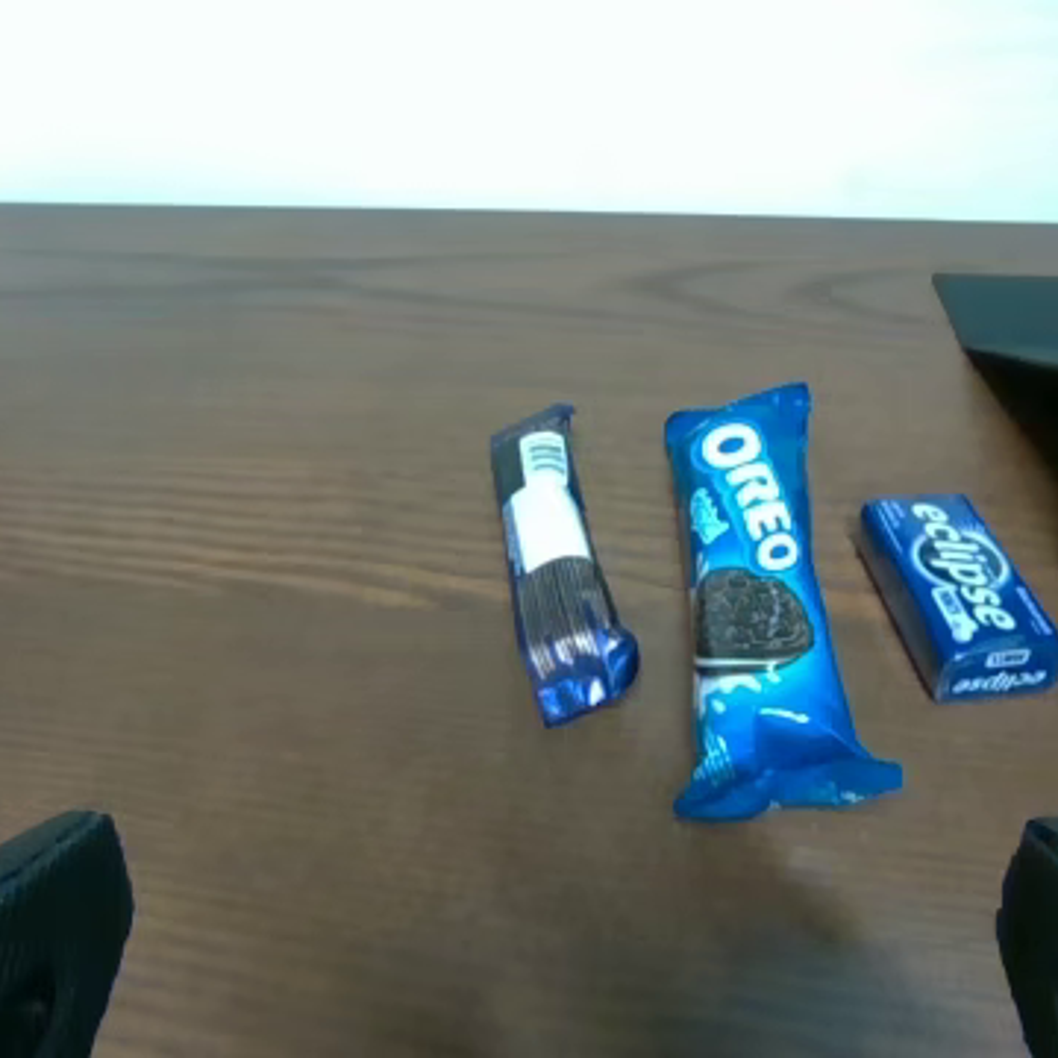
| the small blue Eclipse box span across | 4cm. |
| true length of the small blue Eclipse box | 8cm. |
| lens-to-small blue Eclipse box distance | 29cm. |
